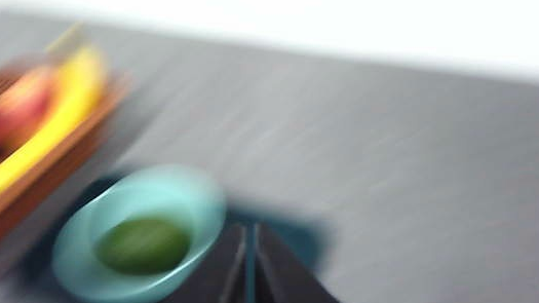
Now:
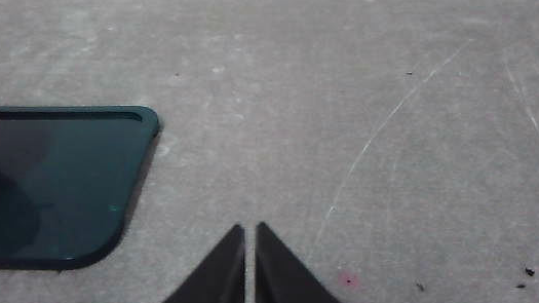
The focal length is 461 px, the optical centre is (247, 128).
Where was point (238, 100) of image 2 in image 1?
[407, 229]
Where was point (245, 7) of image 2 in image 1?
[426, 98]
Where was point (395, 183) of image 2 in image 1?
out of view
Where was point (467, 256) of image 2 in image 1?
out of view
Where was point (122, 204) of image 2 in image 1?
out of view
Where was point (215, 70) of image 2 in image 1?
[388, 183]
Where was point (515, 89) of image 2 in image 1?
out of view
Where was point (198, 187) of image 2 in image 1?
out of view
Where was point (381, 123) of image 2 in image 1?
out of view
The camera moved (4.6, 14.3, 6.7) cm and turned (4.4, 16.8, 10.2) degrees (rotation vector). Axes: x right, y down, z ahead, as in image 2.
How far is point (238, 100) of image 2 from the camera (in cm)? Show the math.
In image 1: (407, 229)
Lens distortion: small
Without the rotation = (407, 229) rotated by (-4.4, -16.8, -10.2) degrees = (285, 242)
Shift in y = 242 − 100 = 142 px
Pixels from centre = 242 − 128 = 114 px
Depth = (focal length × move down − pixels from centre × move ahead) / shift = (461 × 14.3 − 114 × 6.7) / 142 = (6592.3 − 763.8) / 142 = 5828.5 / 142 = 41.0 cm
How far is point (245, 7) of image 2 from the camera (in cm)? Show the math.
In image 1: (426, 98)
Lens distortion: small
Without the rotation = (426, 98) rotated by (-4.4, -16.8, -10.2) degrees = (278, 117)
Shift in y = 117 − 7 = 110 px
Pixels from centre = 117 − 128 = -11 px
Depth = (focal length × move down − pixels from centre × move ahead) / shift = (461 × 14.3 − (-11) × 6.7) / 110 = (6592.3 − (-73.7)) / 110 = 6666 / 110 = 60.6 cm
